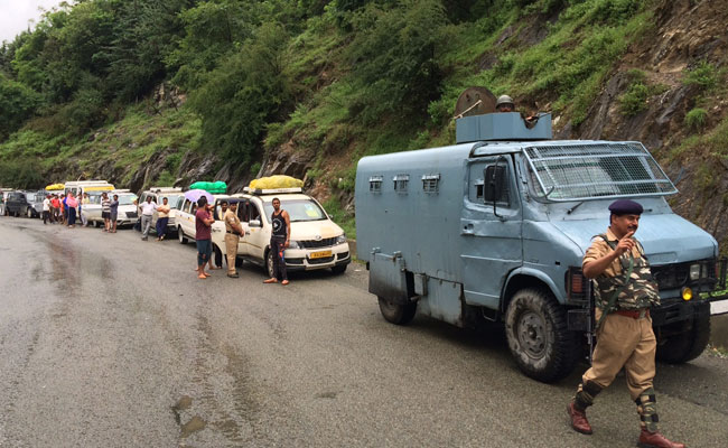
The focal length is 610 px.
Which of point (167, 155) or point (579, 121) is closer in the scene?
point (579, 121)

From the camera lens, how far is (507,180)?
6.33 meters

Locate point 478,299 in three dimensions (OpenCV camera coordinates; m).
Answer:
(1.24, 0.82, 6.58)

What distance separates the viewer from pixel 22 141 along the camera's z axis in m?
62.7

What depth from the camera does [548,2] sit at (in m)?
18.9

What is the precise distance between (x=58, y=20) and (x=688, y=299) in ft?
289

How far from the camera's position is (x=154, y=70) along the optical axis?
57.6 metres

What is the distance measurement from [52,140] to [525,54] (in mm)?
56478

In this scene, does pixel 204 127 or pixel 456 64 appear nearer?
pixel 456 64

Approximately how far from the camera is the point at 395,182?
26.8 ft

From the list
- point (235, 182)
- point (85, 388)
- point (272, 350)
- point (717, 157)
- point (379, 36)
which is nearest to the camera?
point (85, 388)

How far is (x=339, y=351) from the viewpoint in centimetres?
712

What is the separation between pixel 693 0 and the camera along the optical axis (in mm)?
13180

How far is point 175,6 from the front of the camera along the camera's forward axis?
55.7m

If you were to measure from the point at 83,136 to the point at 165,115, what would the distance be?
40.2ft

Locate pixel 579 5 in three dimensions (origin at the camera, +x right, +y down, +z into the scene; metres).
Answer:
(6.21, -6.31, 17.50)

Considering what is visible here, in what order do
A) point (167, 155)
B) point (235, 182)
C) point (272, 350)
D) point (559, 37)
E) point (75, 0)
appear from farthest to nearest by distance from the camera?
point (75, 0) → point (167, 155) → point (235, 182) → point (559, 37) → point (272, 350)

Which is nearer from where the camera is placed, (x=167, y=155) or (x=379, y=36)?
(x=379, y=36)

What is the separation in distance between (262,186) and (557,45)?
8.93 m

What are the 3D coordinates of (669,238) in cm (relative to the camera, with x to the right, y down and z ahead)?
(276, 13, 549)

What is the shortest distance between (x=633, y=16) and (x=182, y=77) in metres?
33.7

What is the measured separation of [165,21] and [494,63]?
45.5 meters

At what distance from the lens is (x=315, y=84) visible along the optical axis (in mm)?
30578
